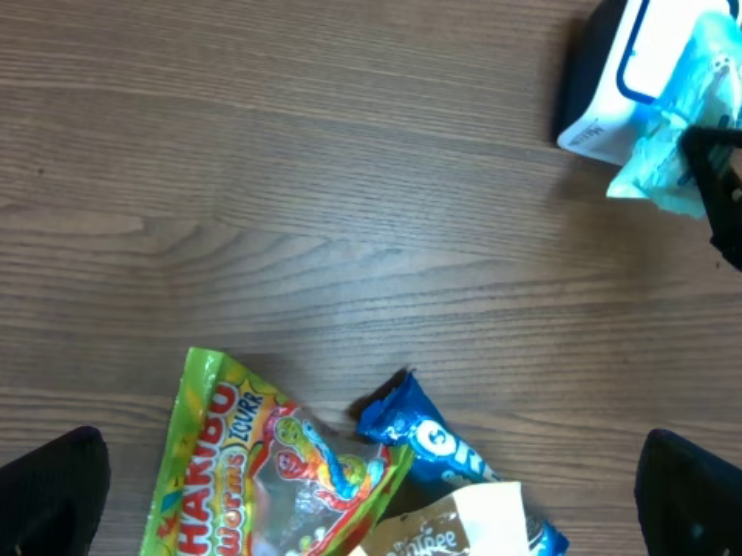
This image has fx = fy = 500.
- Approach-axis distance from fingertips to the teal packet, please. In cm, please.
- 25.9 centimetres
- Operator check: the blue Oreo pack at (402, 419) left or right of TCP?
- Right
- Where is the teal packet vertically relative to where my hand is pointing, in the wrist camera image? In cm, please.
- Up 5.0 centimetres
